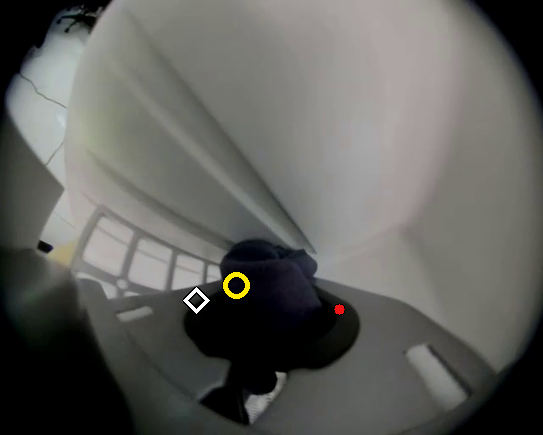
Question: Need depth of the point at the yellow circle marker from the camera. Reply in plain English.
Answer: Looks like 54 mm.

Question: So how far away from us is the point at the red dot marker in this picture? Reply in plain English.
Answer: Somewhere near 45 mm.

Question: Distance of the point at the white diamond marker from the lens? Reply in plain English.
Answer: Estimated at 48 mm.

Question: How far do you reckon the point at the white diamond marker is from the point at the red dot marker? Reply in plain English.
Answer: roughly 67 mm

